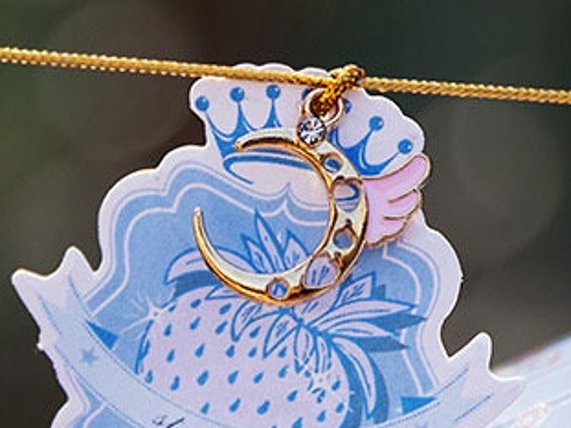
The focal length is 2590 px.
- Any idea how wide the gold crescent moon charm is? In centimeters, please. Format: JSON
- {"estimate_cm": 1.6}
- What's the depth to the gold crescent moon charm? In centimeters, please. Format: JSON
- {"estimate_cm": 24.5}
